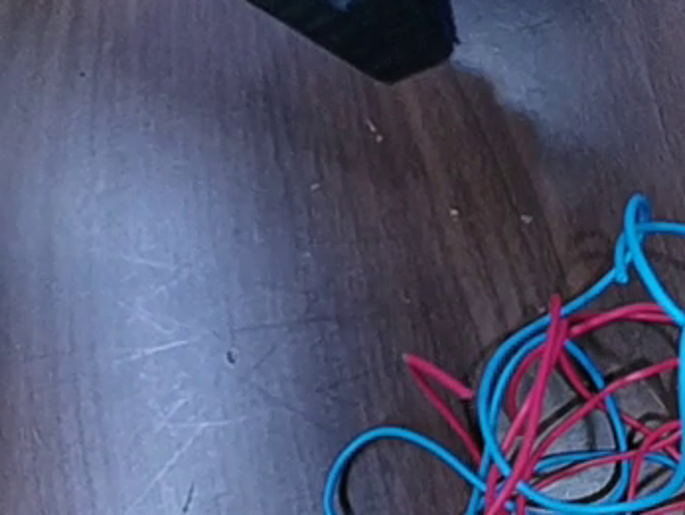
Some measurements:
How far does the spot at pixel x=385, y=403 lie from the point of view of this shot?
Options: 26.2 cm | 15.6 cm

15.6 cm

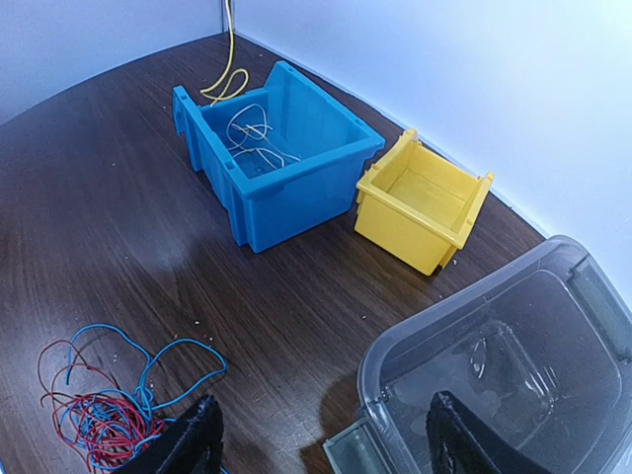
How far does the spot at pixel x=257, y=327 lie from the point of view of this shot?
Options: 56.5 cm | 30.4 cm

30.4 cm

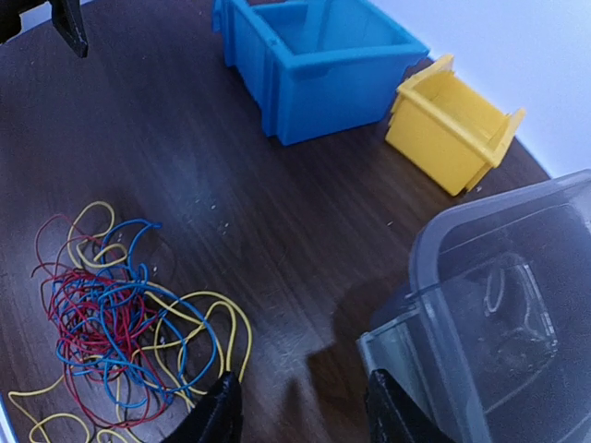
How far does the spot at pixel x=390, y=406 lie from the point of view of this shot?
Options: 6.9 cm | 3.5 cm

6.9 cm

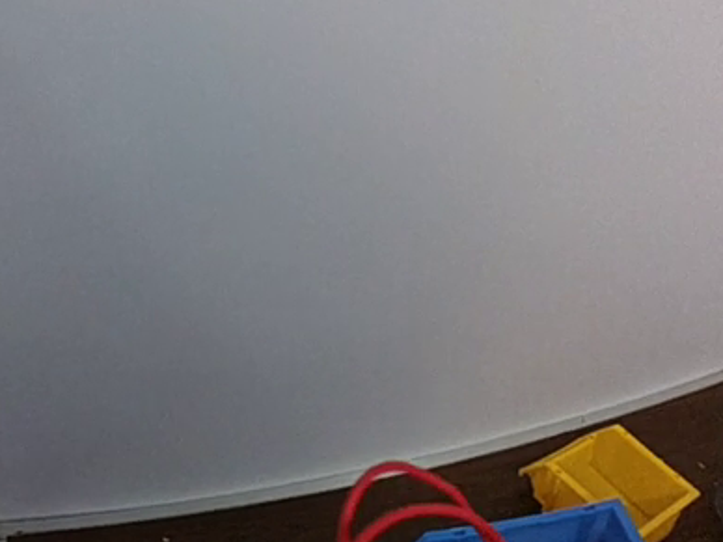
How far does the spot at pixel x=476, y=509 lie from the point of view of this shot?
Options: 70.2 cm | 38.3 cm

70.2 cm

